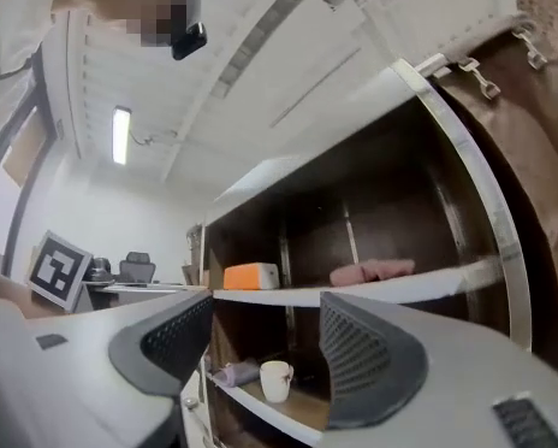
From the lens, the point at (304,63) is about 1.34 m away.
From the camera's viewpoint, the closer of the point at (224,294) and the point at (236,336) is the point at (224,294).
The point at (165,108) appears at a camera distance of 1.86 m.
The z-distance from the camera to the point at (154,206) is 3.13 m.
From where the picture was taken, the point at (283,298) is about 0.37 m away.
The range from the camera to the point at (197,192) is 3.81 m.
